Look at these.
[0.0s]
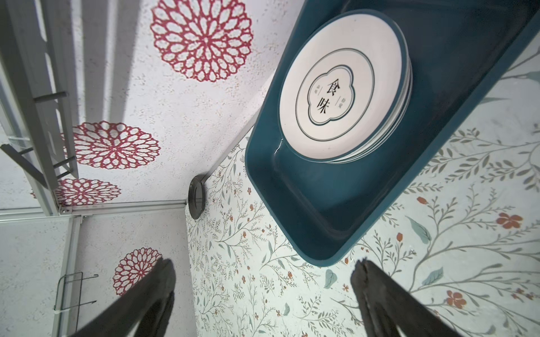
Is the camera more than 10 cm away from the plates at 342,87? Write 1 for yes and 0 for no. 1
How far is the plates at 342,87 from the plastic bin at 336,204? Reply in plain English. Close to 16.4 cm.
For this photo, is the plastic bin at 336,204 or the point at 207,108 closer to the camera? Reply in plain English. It looks like the plastic bin at 336,204 is nearer.
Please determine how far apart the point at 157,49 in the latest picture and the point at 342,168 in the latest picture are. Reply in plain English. Around 36.6 cm.
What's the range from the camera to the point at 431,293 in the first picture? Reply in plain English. Its depth is about 21.1 cm.
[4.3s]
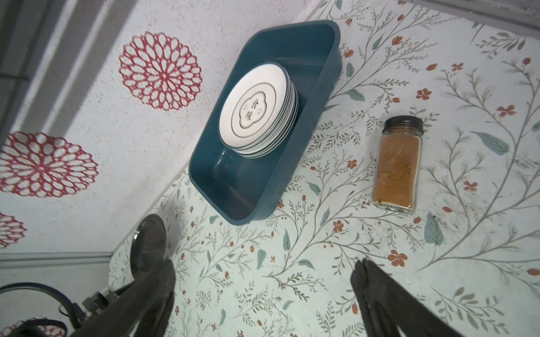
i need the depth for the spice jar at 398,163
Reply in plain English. Close to 21.9 cm.
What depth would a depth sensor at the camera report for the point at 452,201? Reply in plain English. I'd estimate 21.3 cm.
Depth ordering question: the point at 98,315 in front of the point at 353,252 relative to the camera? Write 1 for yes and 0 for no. 1
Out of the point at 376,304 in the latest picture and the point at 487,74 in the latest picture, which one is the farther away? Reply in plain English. That's the point at 487,74 in the latest picture.
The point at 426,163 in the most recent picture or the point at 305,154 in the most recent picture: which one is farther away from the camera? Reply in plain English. The point at 305,154 in the most recent picture.
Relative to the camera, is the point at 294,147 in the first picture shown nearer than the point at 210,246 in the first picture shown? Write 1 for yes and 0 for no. 1
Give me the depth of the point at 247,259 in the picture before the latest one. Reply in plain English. Close to 47.7 cm.
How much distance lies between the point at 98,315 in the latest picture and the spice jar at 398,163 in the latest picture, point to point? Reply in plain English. Estimated: 26.4 cm.
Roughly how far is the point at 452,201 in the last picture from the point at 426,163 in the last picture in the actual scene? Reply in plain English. It's about 4.8 cm.
